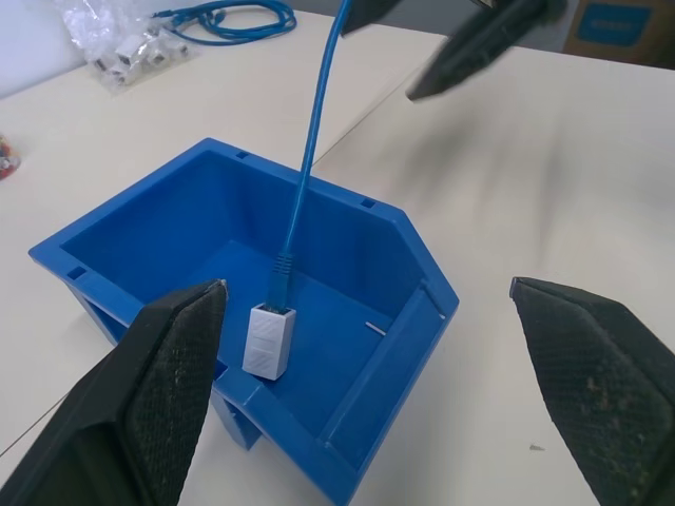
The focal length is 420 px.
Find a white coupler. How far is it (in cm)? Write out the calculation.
Location: (267, 341)
Endpoints: (246, 339), (289, 346)
Size in pixels = √((289 - 246)² + (346 - 339)²) = 44 px
Physical size ≈ 2.2 cm
Distance from the camera = focal length · physical size / size in pixels = 420 · 2.2 / 44 = 21.0 cm
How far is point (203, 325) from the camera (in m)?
0.086
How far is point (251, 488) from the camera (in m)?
0.180
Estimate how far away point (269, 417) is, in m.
0.142
